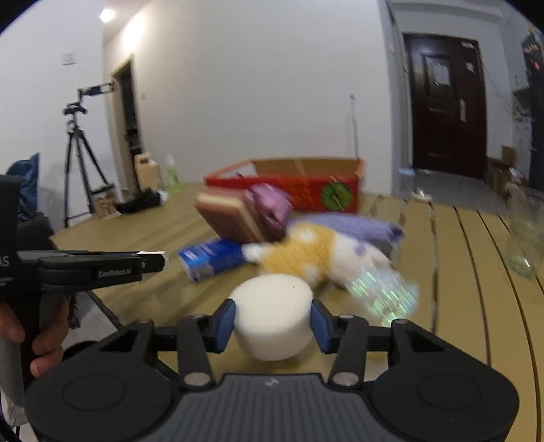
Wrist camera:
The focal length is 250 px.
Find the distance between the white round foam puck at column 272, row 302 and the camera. 12.9 centimeters
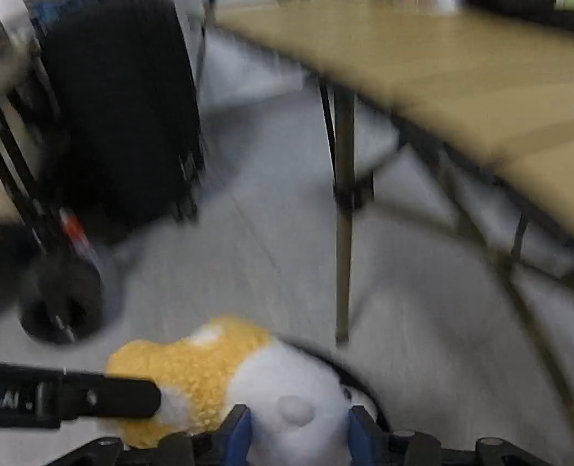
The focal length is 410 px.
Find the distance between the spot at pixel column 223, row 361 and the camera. 16.1 centimeters
